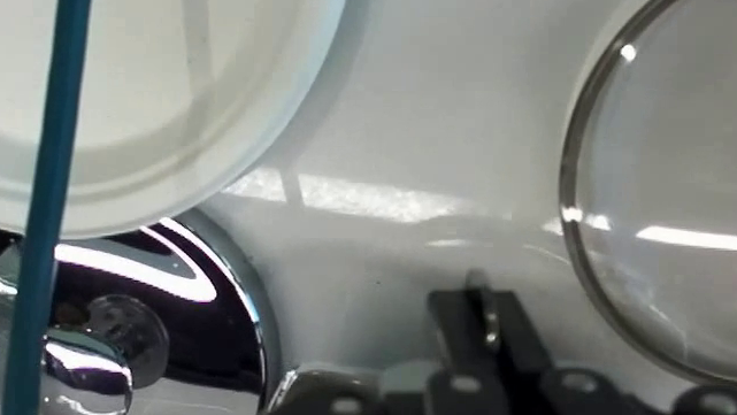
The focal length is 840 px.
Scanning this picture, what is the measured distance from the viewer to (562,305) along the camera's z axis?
29.3 cm

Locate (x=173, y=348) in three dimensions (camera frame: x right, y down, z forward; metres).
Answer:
(-0.073, 0.053, 0.309)

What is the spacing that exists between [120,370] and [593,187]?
183mm

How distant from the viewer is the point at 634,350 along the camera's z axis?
0.875 ft

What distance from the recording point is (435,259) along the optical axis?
0.299m

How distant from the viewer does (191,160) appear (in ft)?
0.962

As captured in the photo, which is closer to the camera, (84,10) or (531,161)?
(84,10)

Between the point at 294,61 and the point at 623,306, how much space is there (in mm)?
131

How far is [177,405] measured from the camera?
1.028 feet

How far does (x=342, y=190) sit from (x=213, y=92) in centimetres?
5.7

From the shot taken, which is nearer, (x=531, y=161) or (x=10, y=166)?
(x=531, y=161)

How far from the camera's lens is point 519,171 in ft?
0.944

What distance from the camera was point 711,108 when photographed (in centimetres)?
26.6

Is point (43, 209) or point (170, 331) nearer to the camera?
point (43, 209)

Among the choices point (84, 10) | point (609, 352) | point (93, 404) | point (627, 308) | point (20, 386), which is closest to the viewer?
point (20, 386)

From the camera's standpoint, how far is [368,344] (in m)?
0.310

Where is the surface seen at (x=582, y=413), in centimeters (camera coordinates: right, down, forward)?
(3.1, 3.0, 12.2)

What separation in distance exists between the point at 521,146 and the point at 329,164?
6.6 centimetres

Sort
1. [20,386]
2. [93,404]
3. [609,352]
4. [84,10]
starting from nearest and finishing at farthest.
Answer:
[20,386]
[84,10]
[609,352]
[93,404]

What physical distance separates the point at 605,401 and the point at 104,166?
229 mm

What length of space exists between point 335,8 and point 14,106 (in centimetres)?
13.1

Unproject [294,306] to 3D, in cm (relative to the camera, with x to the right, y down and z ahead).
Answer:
(-2.8, 3.7, 31.3)

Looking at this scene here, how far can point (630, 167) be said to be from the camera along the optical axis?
10.78 inches
